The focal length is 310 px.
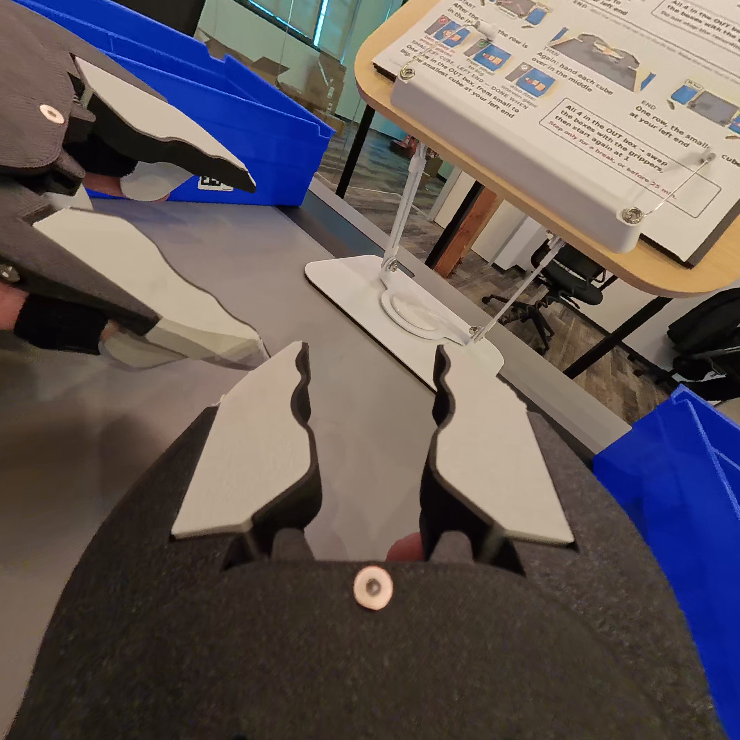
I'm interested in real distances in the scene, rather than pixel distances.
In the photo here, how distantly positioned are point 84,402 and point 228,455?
133 millimetres

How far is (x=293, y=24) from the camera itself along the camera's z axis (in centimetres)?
448.4

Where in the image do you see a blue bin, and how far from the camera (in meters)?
[255,117], 0.308 meters

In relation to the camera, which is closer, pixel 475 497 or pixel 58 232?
pixel 475 497

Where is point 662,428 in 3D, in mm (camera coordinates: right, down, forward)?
(233, 47, 249)

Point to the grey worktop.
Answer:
[255, 255]

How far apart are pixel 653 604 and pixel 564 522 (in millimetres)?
16

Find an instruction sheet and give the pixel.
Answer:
[585,85]

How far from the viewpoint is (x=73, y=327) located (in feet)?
0.380

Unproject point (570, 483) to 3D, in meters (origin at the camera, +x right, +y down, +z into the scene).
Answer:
(0.045, 0.026, 0.070)

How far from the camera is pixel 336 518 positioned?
17.0 cm

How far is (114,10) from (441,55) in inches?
13.86

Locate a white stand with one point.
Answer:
(361,284)

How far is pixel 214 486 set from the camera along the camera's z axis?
0.068 meters

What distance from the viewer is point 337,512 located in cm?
17.2

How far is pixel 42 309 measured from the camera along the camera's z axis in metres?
0.109

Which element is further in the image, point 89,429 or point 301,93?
point 301,93

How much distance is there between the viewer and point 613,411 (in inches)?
93.41

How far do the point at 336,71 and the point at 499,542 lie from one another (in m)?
6.692

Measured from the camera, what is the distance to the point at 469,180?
3617mm

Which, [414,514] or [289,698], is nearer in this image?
[289,698]
